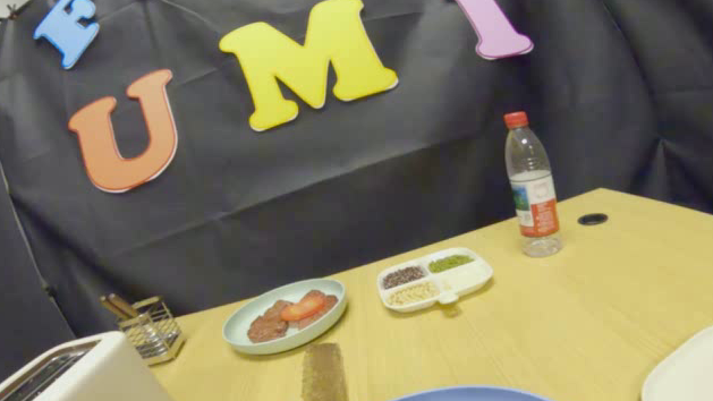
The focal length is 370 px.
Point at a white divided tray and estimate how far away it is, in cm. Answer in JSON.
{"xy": [453, 282], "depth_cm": 50.0}
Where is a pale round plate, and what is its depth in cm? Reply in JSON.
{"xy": [298, 336], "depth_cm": 47.3}
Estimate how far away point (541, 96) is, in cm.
75.2
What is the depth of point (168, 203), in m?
0.801
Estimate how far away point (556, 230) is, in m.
0.476
